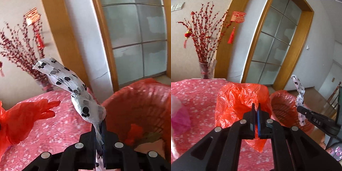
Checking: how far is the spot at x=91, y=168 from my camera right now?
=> about 5.8 cm
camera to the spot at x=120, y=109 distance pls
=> about 30.2 cm
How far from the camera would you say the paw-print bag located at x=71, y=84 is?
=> about 11.0 cm
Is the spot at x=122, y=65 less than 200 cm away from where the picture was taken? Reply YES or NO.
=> YES
